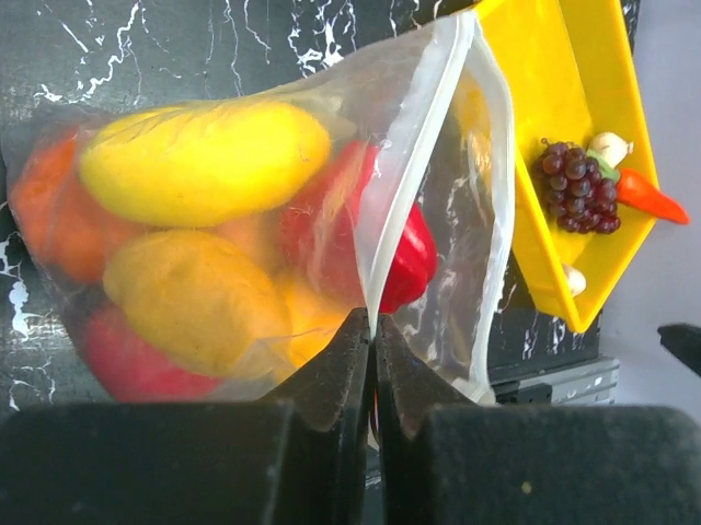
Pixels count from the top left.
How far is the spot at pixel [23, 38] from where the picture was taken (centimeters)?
26.4cm or so.
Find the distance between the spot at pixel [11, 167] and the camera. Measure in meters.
Roughly 0.267m from the viewpoint.
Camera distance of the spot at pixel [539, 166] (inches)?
It's about 20.7in away.
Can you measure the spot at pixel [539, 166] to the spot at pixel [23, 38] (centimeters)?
approx 47.1cm
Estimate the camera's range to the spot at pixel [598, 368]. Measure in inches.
27.4in, roughly.
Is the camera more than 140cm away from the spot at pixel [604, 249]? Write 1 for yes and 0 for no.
0
